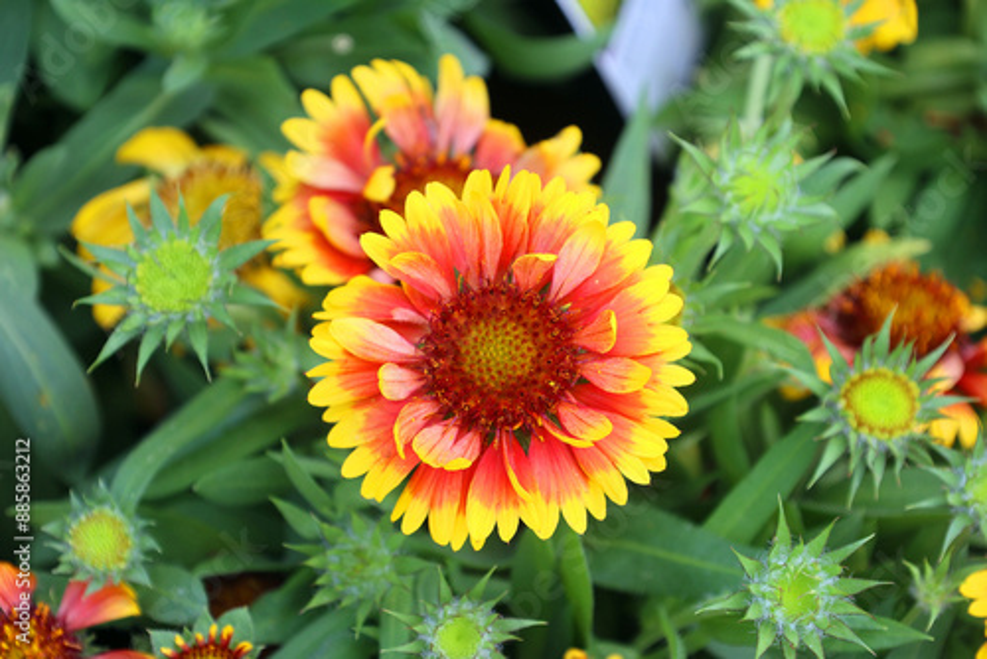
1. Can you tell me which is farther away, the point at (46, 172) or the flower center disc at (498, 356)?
the point at (46, 172)
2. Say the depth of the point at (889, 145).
approximately 38.7 cm
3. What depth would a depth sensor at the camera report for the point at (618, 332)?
approximately 24.7 cm
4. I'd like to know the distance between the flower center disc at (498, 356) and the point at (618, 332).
approximately 2.7 cm
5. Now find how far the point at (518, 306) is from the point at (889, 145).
approximately 16.6 cm
